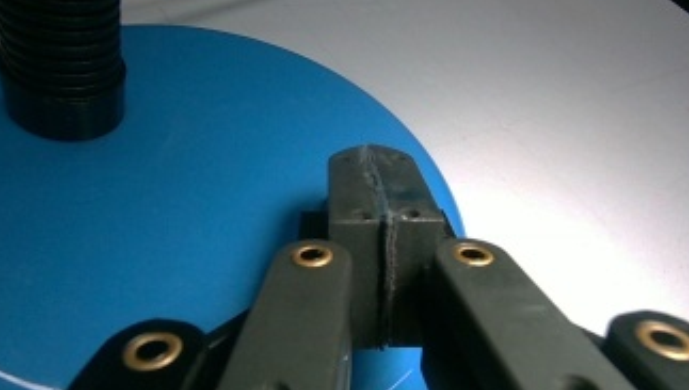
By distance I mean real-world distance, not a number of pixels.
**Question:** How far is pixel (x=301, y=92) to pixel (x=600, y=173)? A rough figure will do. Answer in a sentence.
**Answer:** Between pixel (x=301, y=92) and pixel (x=600, y=173), the distance is 158 millimetres.

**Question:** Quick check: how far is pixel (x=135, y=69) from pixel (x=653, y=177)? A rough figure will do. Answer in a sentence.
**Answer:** In the real scene, pixel (x=135, y=69) and pixel (x=653, y=177) are separated by 242 millimetres, point to point.

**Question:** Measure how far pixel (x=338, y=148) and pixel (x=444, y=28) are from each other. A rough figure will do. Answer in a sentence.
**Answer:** The direct distance between pixel (x=338, y=148) and pixel (x=444, y=28) works out to 169 millimetres.

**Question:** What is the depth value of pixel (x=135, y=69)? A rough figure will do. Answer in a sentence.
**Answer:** From where the picture was taken, pixel (x=135, y=69) is about 130 millimetres away.

